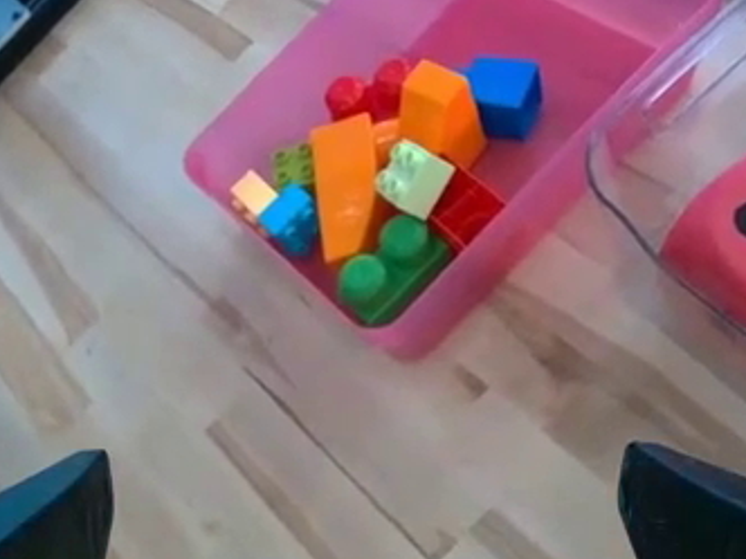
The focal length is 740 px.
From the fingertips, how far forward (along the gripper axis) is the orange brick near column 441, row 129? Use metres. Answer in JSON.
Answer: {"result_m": 0.317}
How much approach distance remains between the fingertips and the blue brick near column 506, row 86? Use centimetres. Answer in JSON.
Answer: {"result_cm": 34.2}
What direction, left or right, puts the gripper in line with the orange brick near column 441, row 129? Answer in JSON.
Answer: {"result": "right"}
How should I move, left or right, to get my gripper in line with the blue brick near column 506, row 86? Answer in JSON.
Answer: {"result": "right"}
